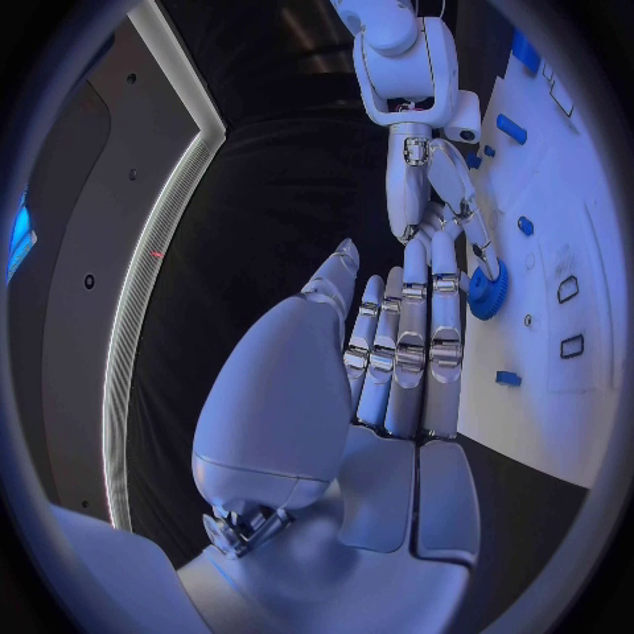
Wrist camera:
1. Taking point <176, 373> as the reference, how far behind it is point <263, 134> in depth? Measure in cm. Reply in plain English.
by 31 centimetres
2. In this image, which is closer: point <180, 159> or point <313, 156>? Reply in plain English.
The closer one is point <313, 156>.
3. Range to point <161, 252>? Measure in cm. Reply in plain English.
Looks like 103 centimetres.
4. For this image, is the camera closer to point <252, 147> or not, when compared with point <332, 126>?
no
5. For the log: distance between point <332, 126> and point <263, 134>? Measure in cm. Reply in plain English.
Estimated: 57 centimetres.
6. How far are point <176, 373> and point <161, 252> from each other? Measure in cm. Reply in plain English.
I get 80 centimetres.
